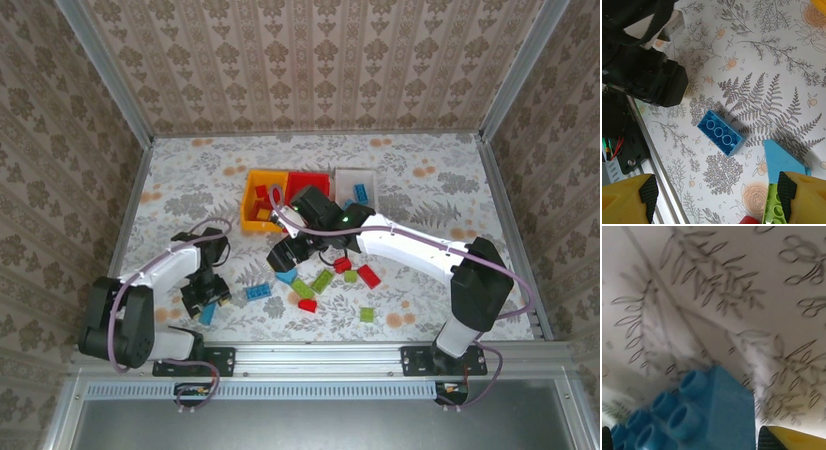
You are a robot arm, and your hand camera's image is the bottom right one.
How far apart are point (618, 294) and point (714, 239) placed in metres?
0.034

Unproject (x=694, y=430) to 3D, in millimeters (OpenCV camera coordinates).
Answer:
(-5, 26, 71)

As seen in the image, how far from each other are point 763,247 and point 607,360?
67 millimetres

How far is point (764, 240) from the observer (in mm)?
68

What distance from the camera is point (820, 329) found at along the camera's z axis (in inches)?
3.12

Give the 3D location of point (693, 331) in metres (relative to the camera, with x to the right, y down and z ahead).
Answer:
(-0.007, -0.002, 0.084)

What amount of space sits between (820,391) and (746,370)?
2.6 centimetres

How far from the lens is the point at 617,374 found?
9.8 centimetres

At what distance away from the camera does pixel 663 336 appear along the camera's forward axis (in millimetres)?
86

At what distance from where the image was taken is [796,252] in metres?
0.069

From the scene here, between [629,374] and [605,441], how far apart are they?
26 millimetres

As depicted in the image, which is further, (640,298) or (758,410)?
(758,410)

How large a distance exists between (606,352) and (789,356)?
0.209ft

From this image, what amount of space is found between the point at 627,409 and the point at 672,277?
64mm

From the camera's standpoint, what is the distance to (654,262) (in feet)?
0.239

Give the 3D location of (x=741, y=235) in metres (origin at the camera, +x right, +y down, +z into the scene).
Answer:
(0.007, -0.026, 0.068)

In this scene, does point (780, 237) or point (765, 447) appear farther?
point (765, 447)

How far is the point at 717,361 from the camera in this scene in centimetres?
8.9

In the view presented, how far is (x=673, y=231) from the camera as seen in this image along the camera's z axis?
0.224ft

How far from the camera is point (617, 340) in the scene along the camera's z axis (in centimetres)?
8.9
